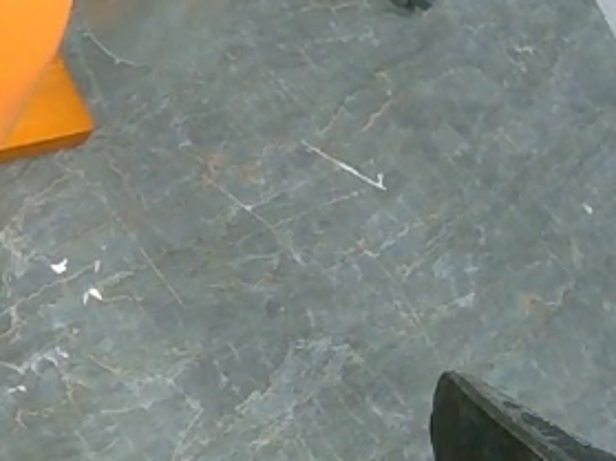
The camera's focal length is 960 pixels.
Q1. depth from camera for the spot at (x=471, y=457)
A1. Roughly 0.133 metres

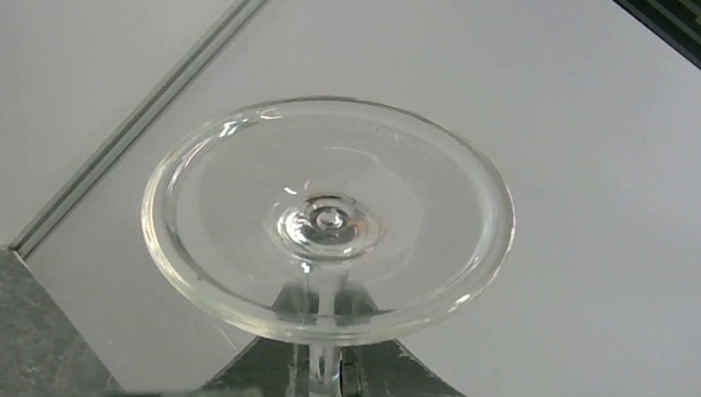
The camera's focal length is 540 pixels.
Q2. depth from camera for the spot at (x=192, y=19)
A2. Roughly 0.826 metres

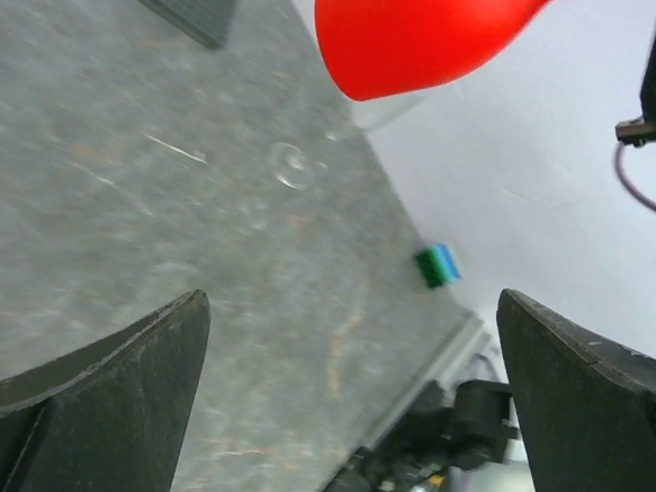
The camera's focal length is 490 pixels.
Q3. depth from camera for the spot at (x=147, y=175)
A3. Roughly 0.505 metres

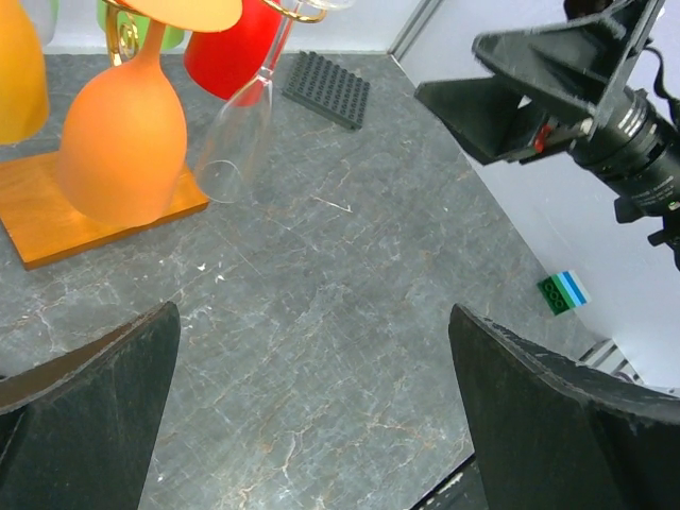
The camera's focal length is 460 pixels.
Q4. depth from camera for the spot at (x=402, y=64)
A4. Roughly 1.035 metres

